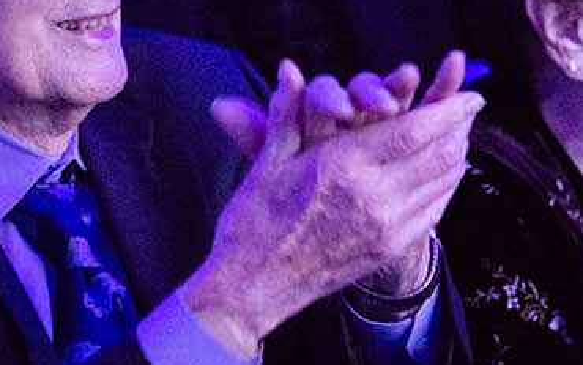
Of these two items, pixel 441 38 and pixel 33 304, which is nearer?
pixel 33 304

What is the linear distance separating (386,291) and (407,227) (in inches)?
18.8

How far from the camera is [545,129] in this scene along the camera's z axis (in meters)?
3.99

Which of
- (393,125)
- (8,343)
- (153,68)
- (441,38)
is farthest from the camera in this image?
(441,38)

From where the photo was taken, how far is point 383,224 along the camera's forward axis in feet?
7.60

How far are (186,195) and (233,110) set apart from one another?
2.27 feet

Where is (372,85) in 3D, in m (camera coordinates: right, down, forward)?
(0.07, -0.08, 2.37)

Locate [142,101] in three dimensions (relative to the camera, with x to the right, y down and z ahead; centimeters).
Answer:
(-18, -10, 336)

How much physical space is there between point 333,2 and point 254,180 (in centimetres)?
251

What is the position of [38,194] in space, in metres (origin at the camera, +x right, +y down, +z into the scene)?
(-0.28, 0.01, 3.08)

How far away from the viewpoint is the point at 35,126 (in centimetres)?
306

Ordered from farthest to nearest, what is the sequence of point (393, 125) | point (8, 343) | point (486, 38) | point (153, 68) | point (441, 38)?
point (441, 38)
point (486, 38)
point (153, 68)
point (8, 343)
point (393, 125)

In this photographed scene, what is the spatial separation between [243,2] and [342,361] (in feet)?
6.21

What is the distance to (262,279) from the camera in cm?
235

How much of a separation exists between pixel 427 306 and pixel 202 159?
53 cm

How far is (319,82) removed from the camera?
241 centimetres

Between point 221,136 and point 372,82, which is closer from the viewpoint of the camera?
point 372,82

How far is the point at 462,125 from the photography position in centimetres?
237

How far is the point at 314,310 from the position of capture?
10.0ft

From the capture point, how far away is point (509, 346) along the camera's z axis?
351 cm

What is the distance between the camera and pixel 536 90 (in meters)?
4.14

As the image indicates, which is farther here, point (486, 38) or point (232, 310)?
point (486, 38)

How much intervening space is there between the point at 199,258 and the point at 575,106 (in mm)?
1038
